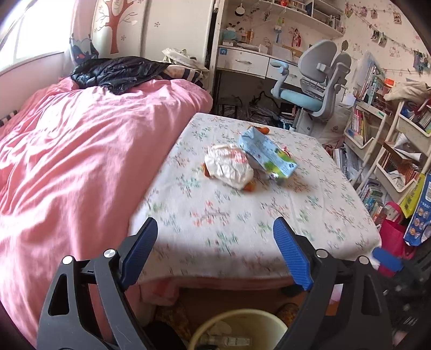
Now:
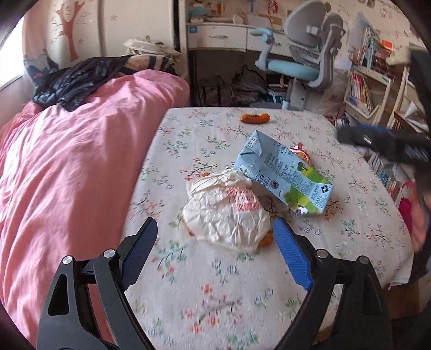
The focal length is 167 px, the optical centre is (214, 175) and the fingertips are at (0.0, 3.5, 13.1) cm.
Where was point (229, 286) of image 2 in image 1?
[223, 205]
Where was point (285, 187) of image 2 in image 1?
[265, 159]
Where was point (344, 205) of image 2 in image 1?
[312, 189]
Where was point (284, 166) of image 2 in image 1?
[266, 148]
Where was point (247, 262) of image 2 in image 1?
[236, 196]
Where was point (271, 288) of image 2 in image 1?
[249, 212]
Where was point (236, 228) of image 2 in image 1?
[233, 170]
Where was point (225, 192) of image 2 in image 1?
[230, 151]
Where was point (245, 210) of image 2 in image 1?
[239, 162]
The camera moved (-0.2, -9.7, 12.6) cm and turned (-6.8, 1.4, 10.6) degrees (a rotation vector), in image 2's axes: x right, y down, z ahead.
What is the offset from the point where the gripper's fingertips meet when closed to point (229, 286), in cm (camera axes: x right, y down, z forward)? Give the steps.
In image 1: (223, 205)
Lens distortion: too large to triangulate
Depth by eye ≈ 13.8 cm
Right of the camera ≈ 1.5 cm
Down from the camera ≈ 11.0 cm
Offset = (right, down, depth) - fingertips = (1.5, 11.0, 13.8) - (0.0, 3.5, 13.1) = (1.5, 7.5, 0.7) cm
Between the fingers? no
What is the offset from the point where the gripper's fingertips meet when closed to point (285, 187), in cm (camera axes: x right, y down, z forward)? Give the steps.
In image 1: (265, 159)
Lens distortion: small
With the camera's turn undone = (265, 159) rotated by (6.8, -1.4, -10.6) degrees = (256, 130)
Disparity in y = 130 - 187 = -57 px
Pixels from centre = 130 - 175 = -45 px
Depth = (focal length · move down - pixels from centre · move ahead) / disparity = (167 · (-9.7) - (-45) · 12.6) / (-57) = (-1619.9 - (-567)) / (-57) = -1052.9 / (-57) = 18.5 cm
Right of the camera ≈ 8.5 cm
Down from the camera ≈ 1.5 cm
Offset = (right, down, depth) - fingertips = (8.5, 1.5, 18.5) - (0.0, 3.5, 13.1) = (8.5, -2.0, 5.4) cm
Between the fingers? no
